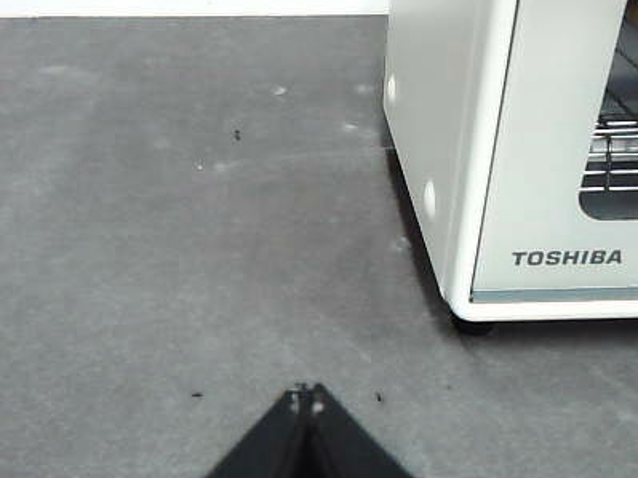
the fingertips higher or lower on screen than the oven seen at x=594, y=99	lower
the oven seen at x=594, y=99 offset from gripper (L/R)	right: 9.0 cm
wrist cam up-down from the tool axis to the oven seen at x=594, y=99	up: 3.8 cm
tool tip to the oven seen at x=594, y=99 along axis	12.9 cm
